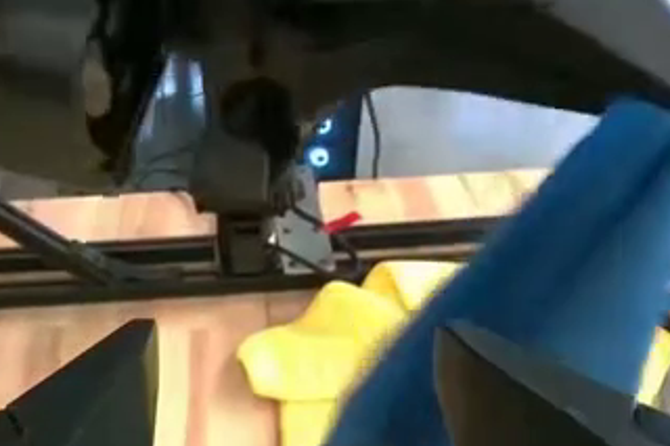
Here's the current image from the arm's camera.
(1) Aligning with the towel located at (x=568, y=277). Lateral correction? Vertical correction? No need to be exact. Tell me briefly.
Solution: Slide 2 inches to the right and 0 inches up.
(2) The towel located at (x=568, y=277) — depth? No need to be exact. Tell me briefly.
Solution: It's 5 inches away.
